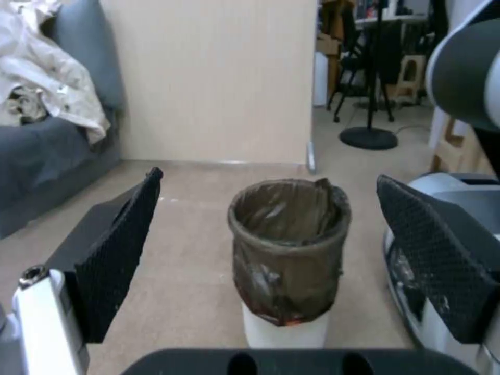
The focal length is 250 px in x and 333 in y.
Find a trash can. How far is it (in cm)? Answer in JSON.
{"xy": [289, 224], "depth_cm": 64.7}
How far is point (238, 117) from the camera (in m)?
1.47
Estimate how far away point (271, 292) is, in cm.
44.5
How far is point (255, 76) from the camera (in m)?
1.40
